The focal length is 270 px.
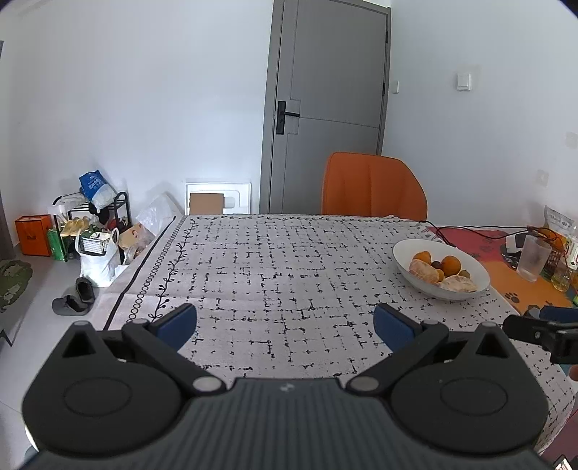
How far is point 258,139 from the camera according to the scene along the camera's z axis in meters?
1.71

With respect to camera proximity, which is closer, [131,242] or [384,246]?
[384,246]

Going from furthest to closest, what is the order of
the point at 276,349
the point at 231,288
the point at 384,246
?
the point at 384,246
the point at 231,288
the point at 276,349

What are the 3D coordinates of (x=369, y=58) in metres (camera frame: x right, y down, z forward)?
(0.593, -1.316, 1.545)

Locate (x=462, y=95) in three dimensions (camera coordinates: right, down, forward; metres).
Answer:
(0.855, -0.707, 0.952)

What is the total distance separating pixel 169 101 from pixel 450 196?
5.890ft

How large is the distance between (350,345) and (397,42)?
2.01 meters

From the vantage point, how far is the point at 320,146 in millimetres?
1787

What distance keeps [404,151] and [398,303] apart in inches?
58.09

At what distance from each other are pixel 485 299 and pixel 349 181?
650 millimetres

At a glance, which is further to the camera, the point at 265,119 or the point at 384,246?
the point at 265,119

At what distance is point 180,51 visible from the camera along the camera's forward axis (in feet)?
4.45

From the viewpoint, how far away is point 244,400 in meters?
0.05

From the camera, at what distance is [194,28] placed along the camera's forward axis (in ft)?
4.25

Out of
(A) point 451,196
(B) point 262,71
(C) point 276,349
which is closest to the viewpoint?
(C) point 276,349

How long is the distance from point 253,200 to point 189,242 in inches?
55.12

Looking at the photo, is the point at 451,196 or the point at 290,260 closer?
the point at 290,260

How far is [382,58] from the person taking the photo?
61.00 inches

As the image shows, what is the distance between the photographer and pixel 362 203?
97.6cm

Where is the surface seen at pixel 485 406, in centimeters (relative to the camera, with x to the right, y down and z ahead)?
(4.7, 3.9, 4.1)

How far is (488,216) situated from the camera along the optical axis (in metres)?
0.91

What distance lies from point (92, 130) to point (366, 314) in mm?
2093

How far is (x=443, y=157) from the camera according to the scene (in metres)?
1.19
